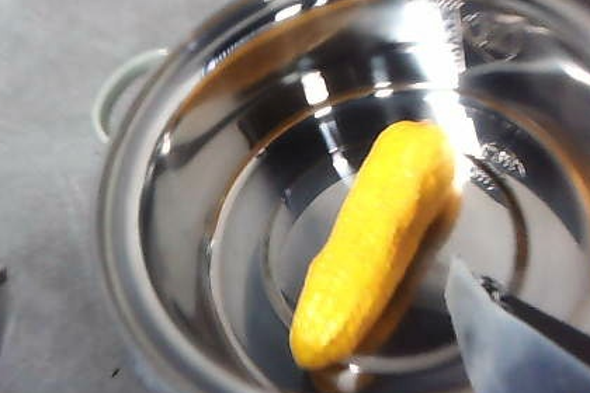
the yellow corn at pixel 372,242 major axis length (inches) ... 5.0
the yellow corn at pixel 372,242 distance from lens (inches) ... 11.0
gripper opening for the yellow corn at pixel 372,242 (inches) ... 1.6
